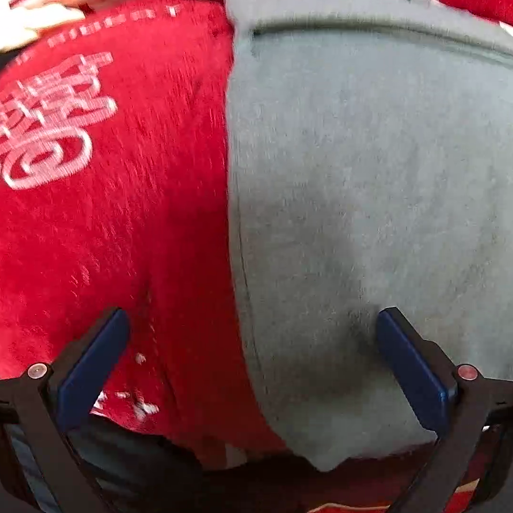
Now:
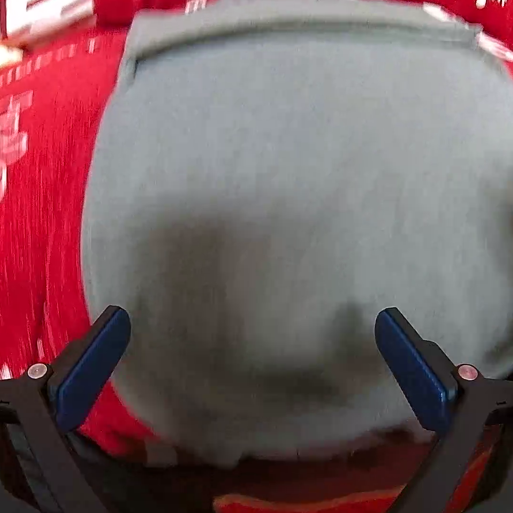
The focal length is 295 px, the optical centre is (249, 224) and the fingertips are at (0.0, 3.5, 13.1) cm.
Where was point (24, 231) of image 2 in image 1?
[122, 209]
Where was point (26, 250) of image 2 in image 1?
[125, 231]
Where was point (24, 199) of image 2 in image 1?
[118, 170]
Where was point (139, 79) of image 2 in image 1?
[258, 53]
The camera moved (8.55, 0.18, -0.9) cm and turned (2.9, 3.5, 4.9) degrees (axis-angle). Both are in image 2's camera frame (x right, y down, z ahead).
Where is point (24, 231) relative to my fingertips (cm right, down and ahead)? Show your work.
Match in image 1: (122, 209)
Lens distortion: too large to triangulate
Estimated depth ≈ 19.1 cm
Right of the camera ≈ -18.6 cm
Down from the camera ≈ 0.6 cm
Offset = (right, down, depth) − fingertips = (-18.6, 0.6, 19.1) − (0.0, 3.5, 13.1) = (-18.6, -2.9, 6.0) cm
Is that point where the fingertips would close? no
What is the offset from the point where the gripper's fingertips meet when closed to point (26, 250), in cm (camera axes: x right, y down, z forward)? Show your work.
Match in image 1: (125, 231)
Lens distortion: too large to triangulate
Estimated depth ≈ 18.4 cm
Right of the camera ≈ -17.8 cm
Down from the camera ≈ 2.1 cm
Offset = (right, down, depth) − fingertips = (-17.8, 2.1, 18.4) − (0.0, 3.5, 13.1) = (-17.8, -1.4, 5.3) cm
Is that point where the fingertips would close? no
